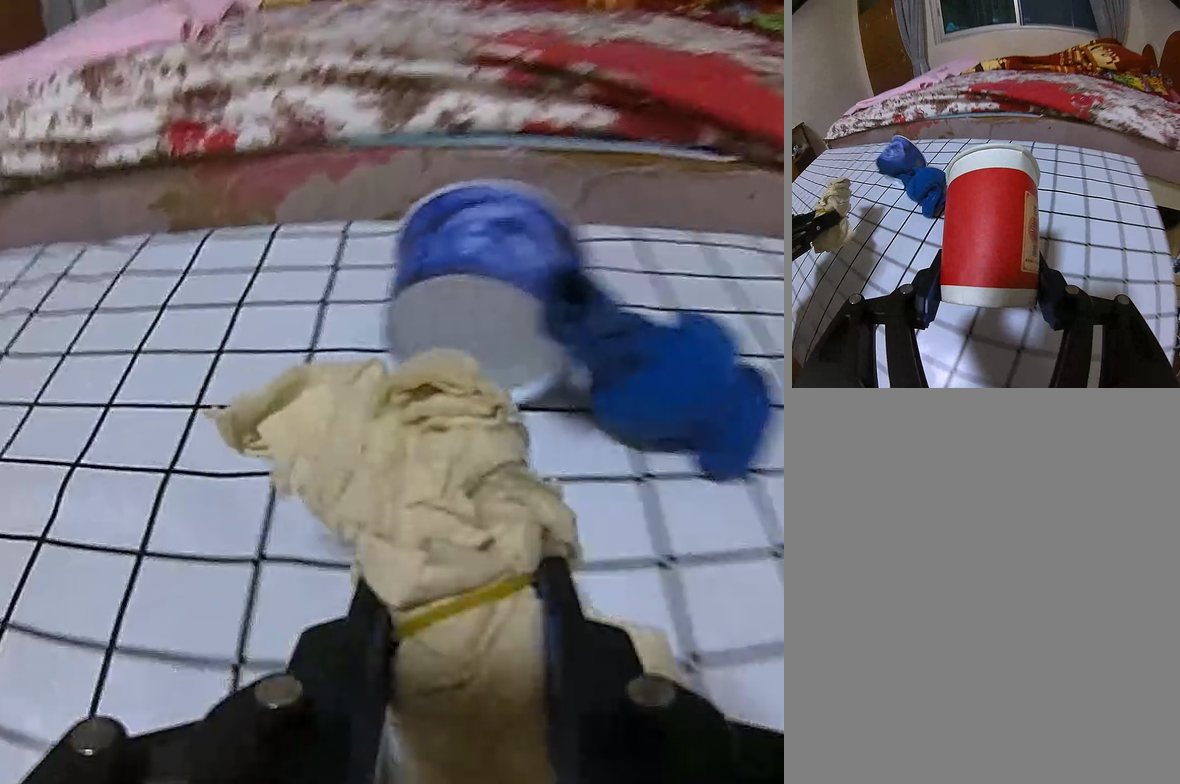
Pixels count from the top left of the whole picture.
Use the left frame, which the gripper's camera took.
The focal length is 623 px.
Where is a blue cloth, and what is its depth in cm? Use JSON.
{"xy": [684, 391], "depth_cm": 21.3}
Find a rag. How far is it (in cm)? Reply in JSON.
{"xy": [450, 534], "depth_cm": 11.5}
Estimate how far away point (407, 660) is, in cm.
10.0
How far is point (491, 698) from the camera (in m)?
0.095
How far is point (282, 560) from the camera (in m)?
0.196
